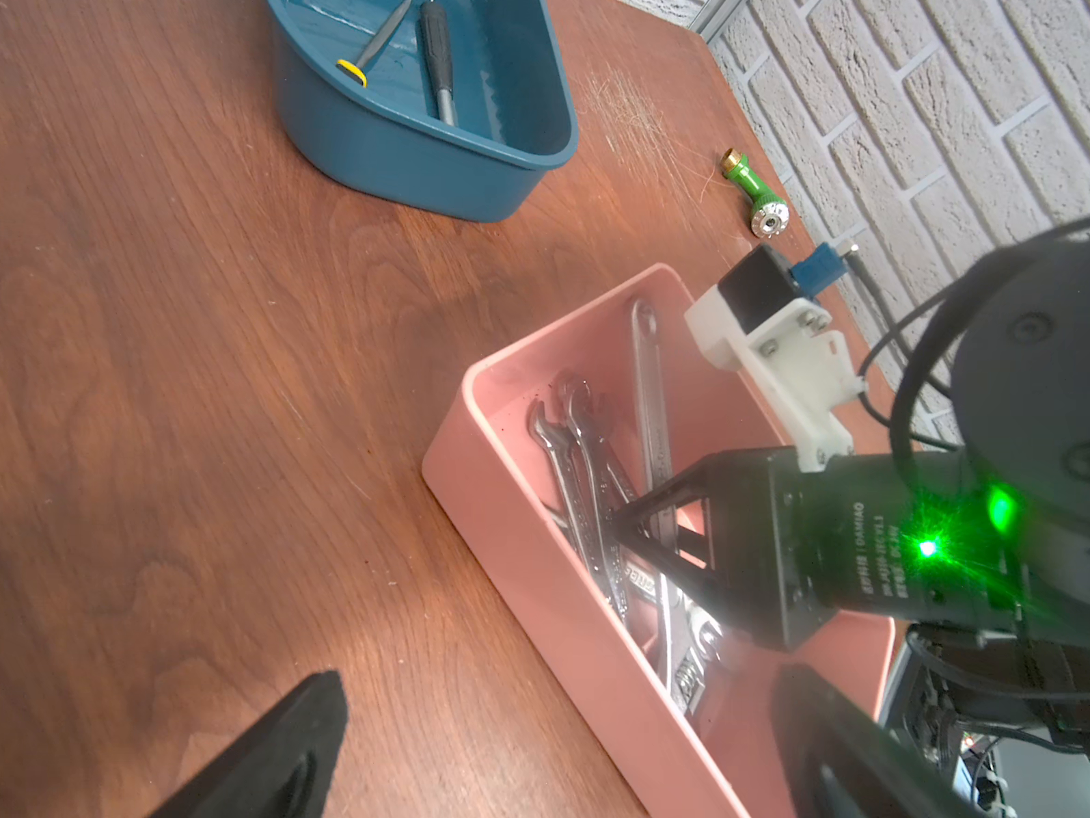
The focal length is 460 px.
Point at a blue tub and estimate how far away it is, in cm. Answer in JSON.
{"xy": [374, 138], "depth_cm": 22.2}
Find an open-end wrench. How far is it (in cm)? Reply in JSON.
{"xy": [552, 434], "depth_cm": 26.7}
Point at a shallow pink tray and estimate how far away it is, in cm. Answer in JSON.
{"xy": [706, 771], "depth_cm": 16.4}
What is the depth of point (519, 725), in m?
0.208
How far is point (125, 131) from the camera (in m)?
0.201
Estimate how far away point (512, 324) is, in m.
0.283
